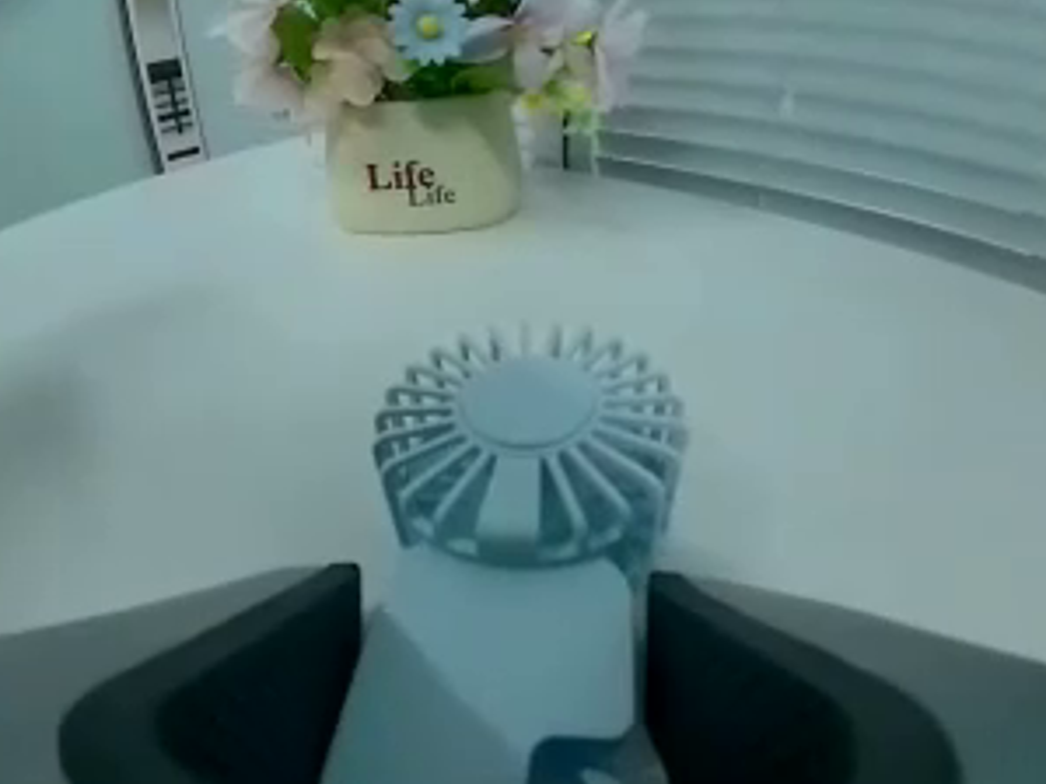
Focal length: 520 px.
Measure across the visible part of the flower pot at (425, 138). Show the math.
Actual size ≈ 11.2 cm
Edges: (330, 175), (518, 158)
Size in the image = sqrt((518 - 330)^2 + (175 - 158)^2) = 189 px
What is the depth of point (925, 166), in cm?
26.3
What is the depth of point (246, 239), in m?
0.324
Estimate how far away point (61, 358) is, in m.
0.214
